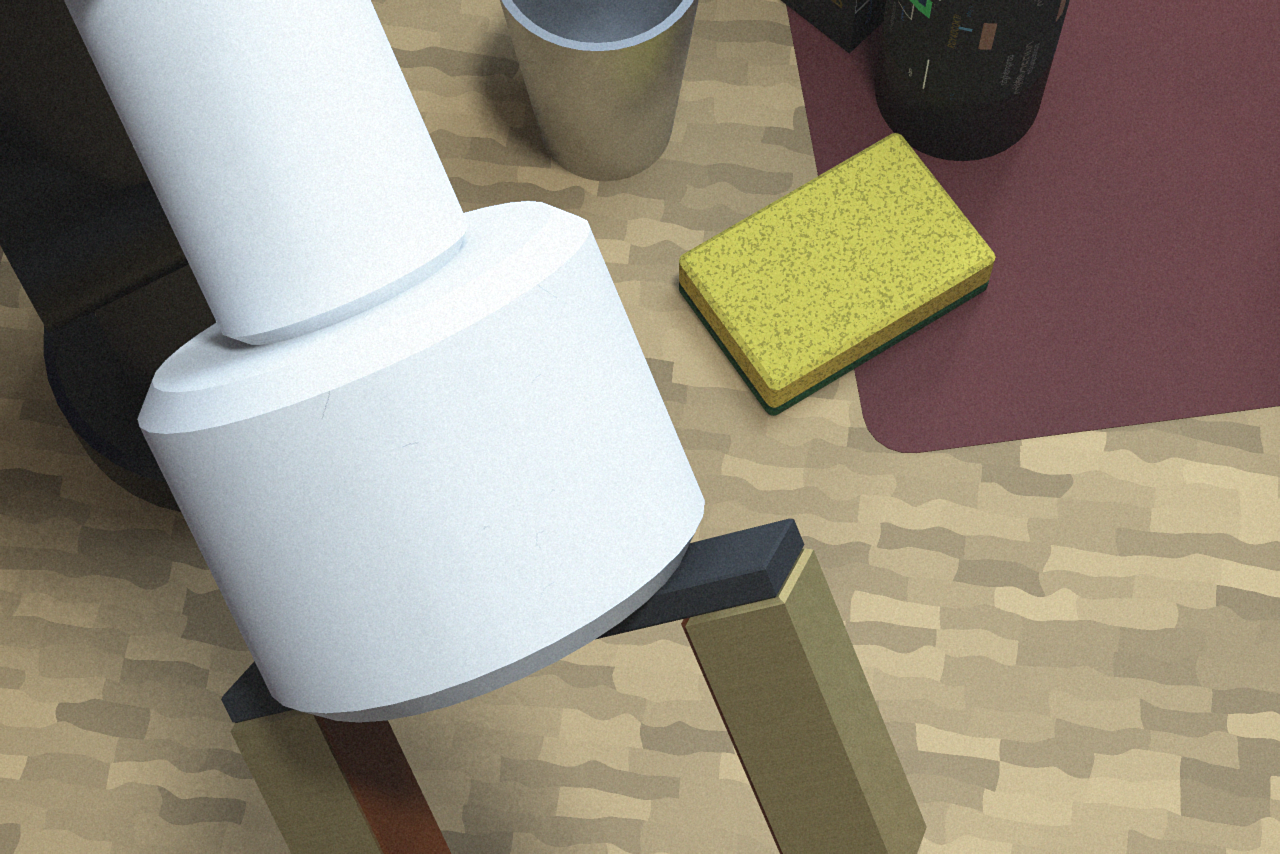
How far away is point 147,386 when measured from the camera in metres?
0.762

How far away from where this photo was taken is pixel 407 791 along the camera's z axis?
450 mm

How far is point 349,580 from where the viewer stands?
0.376m

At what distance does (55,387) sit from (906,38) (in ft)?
0.998

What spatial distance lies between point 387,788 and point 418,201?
0.120m

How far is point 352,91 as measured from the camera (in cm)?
37.8

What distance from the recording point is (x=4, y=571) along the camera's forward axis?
0.786 meters

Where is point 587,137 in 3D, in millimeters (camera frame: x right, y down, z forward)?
(-18, -98, 807)

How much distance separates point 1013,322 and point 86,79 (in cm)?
36.6

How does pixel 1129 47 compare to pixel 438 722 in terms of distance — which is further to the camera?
pixel 1129 47

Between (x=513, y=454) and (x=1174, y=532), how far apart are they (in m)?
0.459

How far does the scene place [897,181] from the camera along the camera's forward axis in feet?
2.662

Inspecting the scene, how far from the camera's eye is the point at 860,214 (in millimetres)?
807

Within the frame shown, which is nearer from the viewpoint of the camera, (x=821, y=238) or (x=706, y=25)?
(x=821, y=238)

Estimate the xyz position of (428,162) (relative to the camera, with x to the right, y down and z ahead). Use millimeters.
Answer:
(-35, -44, 391)

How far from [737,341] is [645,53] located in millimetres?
102

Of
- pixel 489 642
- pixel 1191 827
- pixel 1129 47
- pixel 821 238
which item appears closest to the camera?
pixel 489 642

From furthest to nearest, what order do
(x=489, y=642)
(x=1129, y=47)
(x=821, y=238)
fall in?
(x=1129, y=47) → (x=821, y=238) → (x=489, y=642)

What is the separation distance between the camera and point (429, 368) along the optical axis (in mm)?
366

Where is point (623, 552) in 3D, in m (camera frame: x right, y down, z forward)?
(-0.003, 0.020, 0.386)

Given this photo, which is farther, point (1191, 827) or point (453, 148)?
point (453, 148)

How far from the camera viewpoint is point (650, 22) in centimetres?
82.3

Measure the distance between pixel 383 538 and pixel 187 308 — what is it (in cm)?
34.6
